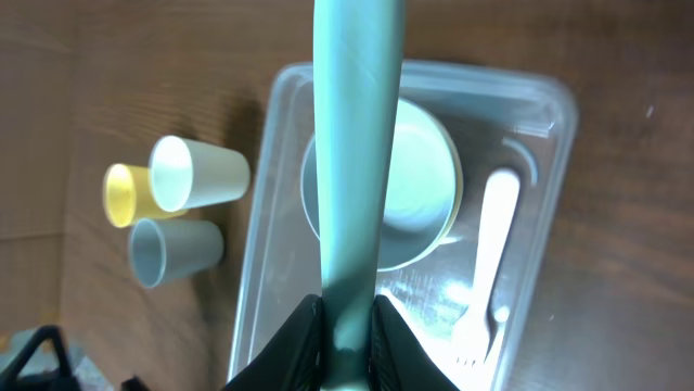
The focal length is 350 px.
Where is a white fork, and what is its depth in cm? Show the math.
Pixel: (471, 329)
Opposite edges: (465, 365), (503, 168)
Size in the image = √((503 - 465)² + (365 - 168)²) = 201 px
Real size ≈ 15.2 cm
Depth = focal length · real size / size in the image = 350 · 15.2 / 201 = 26.5 cm
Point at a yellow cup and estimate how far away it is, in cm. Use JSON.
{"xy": [131, 205], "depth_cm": 40.2}
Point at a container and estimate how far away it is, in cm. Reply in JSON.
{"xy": [504, 112], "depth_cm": 25.0}
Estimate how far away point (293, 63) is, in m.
0.36
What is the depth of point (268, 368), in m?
0.06
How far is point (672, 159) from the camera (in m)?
0.20
